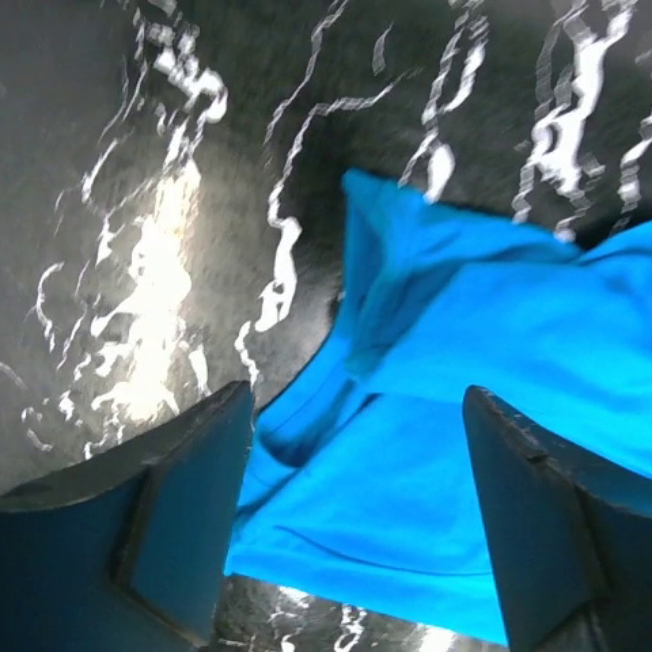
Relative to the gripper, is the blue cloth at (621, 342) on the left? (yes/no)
No

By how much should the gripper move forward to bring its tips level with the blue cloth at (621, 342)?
Roughly 7.1cm ahead of the tips.

